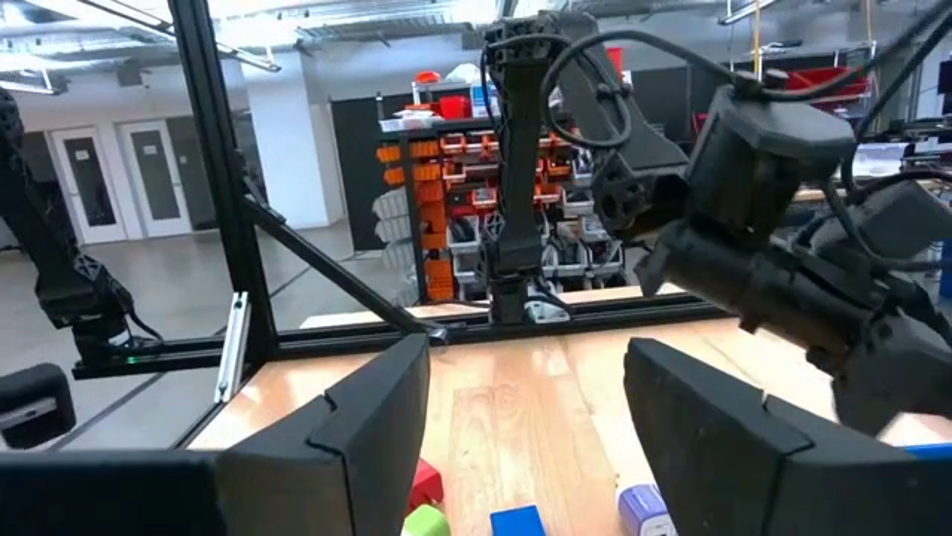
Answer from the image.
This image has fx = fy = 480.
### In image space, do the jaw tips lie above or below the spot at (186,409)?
above

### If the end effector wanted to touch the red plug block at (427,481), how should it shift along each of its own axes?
left by 5.1 centimeters, down by 23.1 centimeters and forward by 19.7 centimeters

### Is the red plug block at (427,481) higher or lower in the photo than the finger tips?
lower

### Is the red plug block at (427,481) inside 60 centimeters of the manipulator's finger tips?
yes

